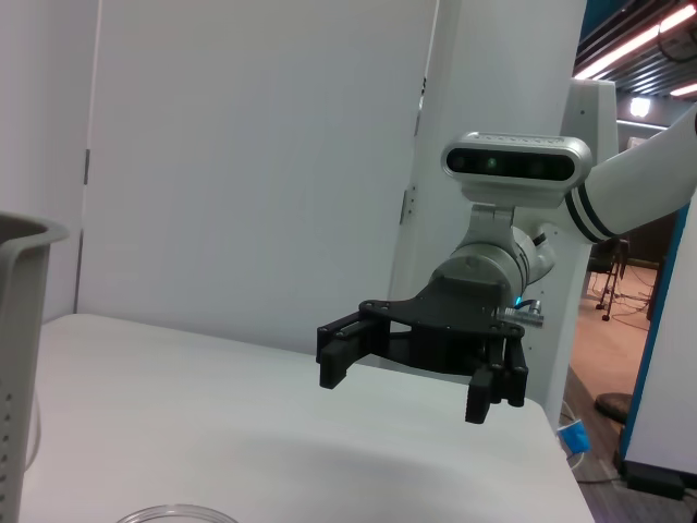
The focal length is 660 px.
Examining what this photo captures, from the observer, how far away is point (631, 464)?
2.065 meters

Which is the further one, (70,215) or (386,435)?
(70,215)

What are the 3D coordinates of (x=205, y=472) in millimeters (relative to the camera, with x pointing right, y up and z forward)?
(-104, -158, 510)

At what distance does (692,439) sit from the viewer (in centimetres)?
200.6

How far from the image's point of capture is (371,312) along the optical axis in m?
0.382

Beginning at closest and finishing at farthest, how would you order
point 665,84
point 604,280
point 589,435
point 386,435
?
1. point 386,435
2. point 589,435
3. point 665,84
4. point 604,280

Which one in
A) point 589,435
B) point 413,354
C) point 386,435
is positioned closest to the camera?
point 413,354

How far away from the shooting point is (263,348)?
83.1cm

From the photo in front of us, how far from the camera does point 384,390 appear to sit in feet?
2.439

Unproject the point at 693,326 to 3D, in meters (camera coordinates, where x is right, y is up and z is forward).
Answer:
(1.007, -0.172, 1.920)

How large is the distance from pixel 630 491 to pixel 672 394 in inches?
12.77

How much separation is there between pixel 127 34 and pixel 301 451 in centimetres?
53.5

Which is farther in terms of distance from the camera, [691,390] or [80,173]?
[691,390]

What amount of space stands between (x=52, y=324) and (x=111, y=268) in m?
0.097

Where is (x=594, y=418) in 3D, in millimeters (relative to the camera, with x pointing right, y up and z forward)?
(1010, -612, 2681)

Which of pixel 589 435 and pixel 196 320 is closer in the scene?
pixel 196 320

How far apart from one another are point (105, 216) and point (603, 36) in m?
3.380

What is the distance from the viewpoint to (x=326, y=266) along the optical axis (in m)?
0.836

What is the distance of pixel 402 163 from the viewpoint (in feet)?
2.653

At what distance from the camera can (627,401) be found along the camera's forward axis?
2825mm

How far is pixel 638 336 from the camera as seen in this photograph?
4360 millimetres

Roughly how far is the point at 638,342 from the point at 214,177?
3.959 metres

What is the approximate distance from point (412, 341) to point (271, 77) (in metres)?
0.517
